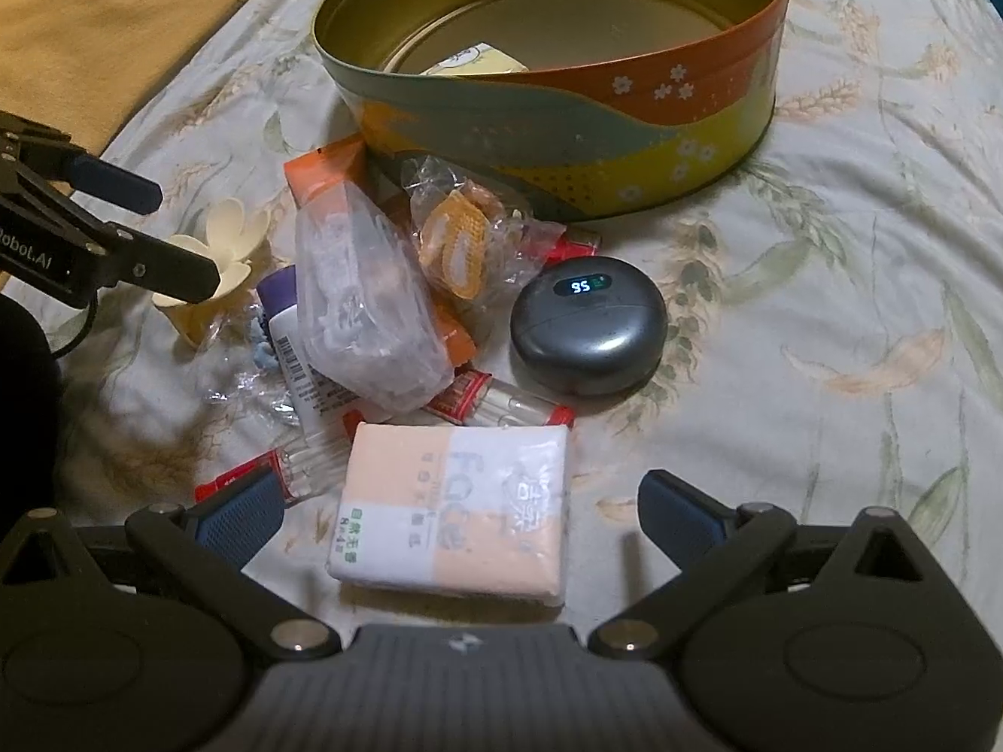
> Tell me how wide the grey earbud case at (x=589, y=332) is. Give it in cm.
5.9
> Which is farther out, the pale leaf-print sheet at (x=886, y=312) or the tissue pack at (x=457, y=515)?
pale leaf-print sheet
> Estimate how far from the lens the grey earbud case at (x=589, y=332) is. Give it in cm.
19.6
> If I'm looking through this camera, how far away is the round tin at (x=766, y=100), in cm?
23.1
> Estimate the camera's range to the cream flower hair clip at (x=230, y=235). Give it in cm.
26.1
